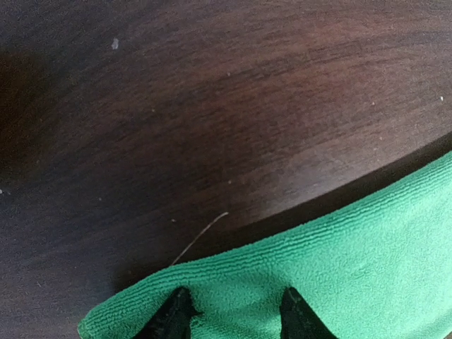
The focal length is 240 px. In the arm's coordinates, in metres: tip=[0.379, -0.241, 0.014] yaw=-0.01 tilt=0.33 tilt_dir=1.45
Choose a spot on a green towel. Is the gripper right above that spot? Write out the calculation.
Green towel: at (369, 264)
Going straight down, the gripper lands at: (234, 299)
Error right in the image ~ 0.063 m
Error up in the image ~ 0.013 m
Image right, in the arm's axes = (cos(yaw), sin(yaw)) = (cos(-0.01), sin(-0.01)) = (1.000, -0.010)
Image up, in the arm's axes = (-sin(yaw), cos(yaw)) = (0.010, 1.000)
Move = error right * image right + error up * image up = 0.063 * (1.000, -0.010) + 0.013 * (0.010, 1.000) = (0.063, 0.012) m
Goal = tip + move = (0.379, -0.241) + (0.063, 0.012) = (0.442, -0.229) m
Distance to move = sqrt(0.063**2 + 0.012**2) = 0.064 m
Lined up (within 0.02 m)? 0.064 >= 0.02, so no
